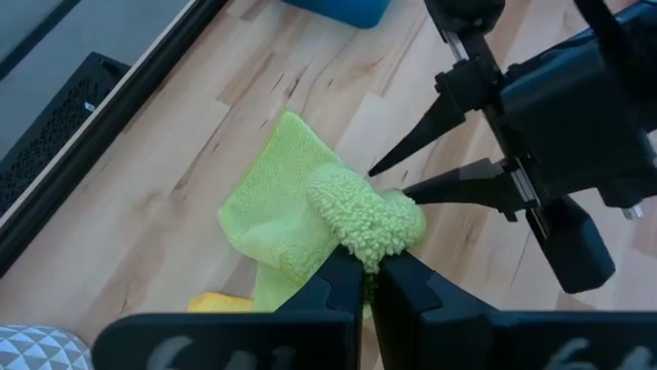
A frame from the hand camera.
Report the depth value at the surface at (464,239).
Around 334 mm.
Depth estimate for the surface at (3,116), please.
Around 1334 mm.
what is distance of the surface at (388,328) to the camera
Around 78 mm.
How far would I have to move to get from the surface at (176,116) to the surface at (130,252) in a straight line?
Around 156 mm.
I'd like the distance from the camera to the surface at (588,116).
Around 138 mm.
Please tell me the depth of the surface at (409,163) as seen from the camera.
Around 361 mm.
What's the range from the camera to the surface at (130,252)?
Around 332 mm.
